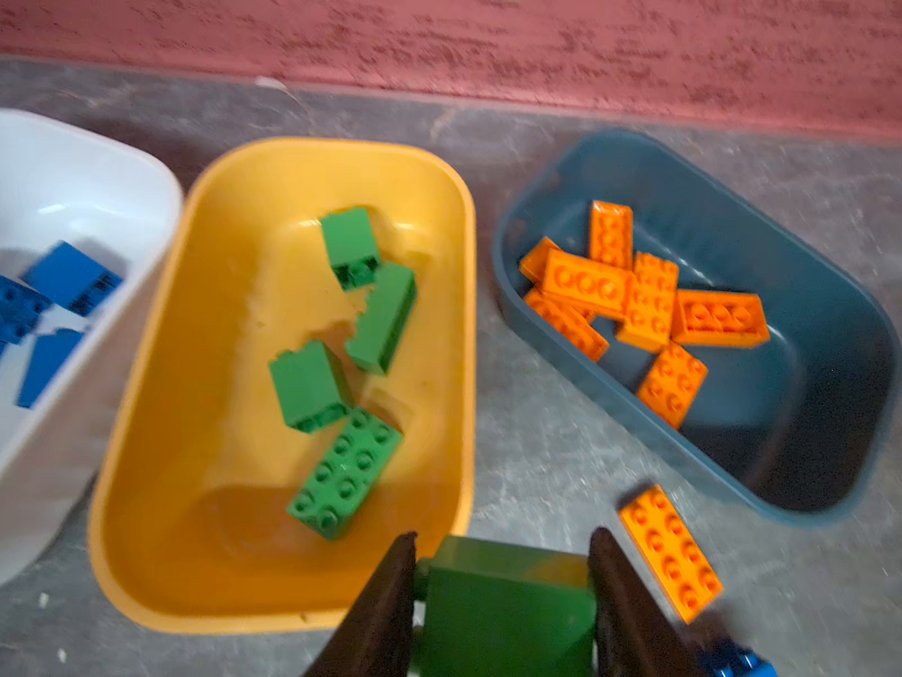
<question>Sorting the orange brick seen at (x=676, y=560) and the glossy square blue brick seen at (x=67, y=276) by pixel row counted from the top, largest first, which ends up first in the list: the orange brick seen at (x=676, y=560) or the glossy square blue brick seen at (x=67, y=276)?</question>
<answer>the orange brick</answer>
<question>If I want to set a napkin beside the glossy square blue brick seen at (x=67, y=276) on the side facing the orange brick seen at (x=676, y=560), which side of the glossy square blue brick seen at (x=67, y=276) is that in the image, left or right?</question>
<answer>right</answer>
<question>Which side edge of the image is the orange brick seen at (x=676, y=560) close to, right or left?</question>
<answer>right</answer>
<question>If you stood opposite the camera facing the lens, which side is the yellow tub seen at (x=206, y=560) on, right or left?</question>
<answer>right</answer>
